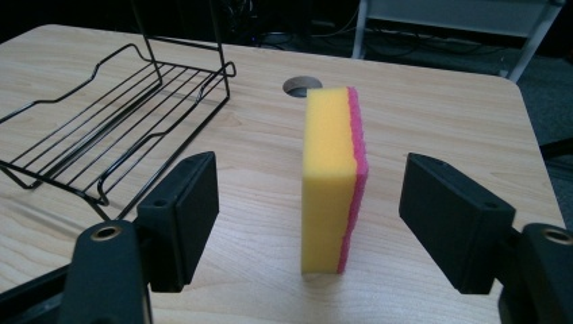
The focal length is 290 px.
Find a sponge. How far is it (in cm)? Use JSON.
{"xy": [335, 165], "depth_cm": 13.3}
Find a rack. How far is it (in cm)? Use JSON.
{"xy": [87, 157], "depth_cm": 30.5}
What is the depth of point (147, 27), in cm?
146.7
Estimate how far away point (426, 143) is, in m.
0.294
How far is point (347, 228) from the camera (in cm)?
16.1
